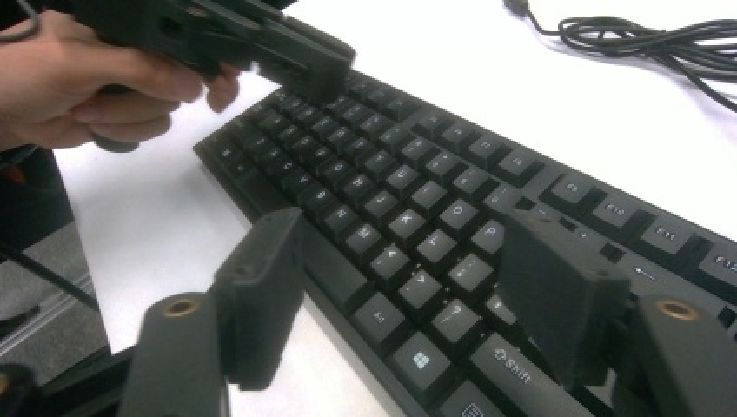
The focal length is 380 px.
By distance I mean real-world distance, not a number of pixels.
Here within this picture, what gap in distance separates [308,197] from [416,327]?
0.313 feet

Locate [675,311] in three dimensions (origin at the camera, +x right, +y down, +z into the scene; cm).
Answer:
(5.2, 1.7, 6.3)

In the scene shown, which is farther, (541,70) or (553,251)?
(541,70)

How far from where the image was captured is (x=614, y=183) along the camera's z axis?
183 millimetres

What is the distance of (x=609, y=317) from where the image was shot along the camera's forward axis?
6.8 cm

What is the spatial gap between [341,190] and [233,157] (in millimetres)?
91

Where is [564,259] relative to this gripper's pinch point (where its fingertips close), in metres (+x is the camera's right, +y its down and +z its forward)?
(0.029, 0.001, -0.039)

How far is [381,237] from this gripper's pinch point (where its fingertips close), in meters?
0.06

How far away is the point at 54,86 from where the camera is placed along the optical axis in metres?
0.17

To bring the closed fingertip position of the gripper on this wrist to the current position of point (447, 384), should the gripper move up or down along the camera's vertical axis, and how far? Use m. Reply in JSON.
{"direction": "down", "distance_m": 0.052}

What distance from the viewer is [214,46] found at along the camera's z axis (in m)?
0.17

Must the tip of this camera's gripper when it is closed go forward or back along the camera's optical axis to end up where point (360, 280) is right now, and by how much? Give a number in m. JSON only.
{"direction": "forward", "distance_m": 0.049}

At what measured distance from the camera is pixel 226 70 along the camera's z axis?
192mm

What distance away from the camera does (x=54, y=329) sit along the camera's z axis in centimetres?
104.7

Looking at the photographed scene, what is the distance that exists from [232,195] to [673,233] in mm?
217

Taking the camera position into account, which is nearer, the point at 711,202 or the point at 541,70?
the point at 711,202

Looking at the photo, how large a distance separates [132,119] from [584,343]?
0.22 metres

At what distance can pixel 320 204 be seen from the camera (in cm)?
19.8

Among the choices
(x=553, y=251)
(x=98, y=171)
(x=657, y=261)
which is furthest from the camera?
(x=98, y=171)

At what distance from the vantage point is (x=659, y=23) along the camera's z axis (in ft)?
0.84

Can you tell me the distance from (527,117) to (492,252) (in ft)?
0.38

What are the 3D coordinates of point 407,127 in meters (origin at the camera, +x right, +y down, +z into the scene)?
(0.024, -0.049, 0.224)

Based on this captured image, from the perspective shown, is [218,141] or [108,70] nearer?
[108,70]

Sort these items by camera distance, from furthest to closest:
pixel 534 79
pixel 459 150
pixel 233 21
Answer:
pixel 534 79
pixel 459 150
pixel 233 21

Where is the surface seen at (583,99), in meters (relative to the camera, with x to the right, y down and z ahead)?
(0.130, -0.066, 0.226)

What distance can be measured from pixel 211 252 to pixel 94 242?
0.327ft

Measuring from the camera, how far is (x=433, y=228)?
0.17 metres
